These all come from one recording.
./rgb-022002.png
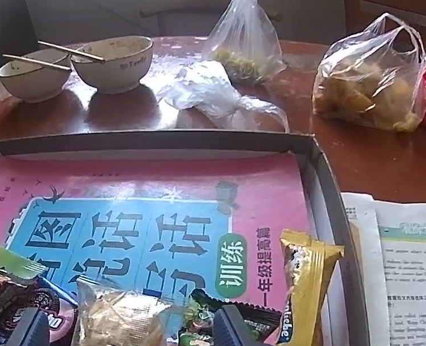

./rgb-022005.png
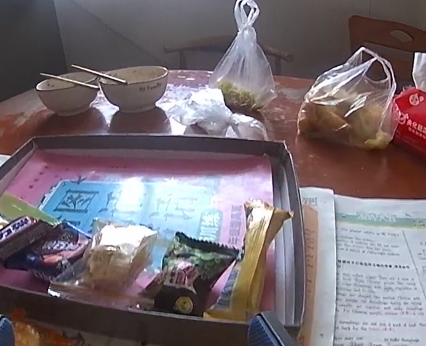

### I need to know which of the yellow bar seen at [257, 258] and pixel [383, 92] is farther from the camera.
Pixel [383, 92] is further.

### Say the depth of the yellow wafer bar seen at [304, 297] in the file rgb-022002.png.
16.1 cm from the camera.

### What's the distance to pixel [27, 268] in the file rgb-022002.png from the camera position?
Somewhere near 20.9 cm.

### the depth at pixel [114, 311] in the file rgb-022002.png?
Maybe 14.4 cm.

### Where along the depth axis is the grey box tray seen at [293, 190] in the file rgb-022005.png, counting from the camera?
30.0 cm from the camera.

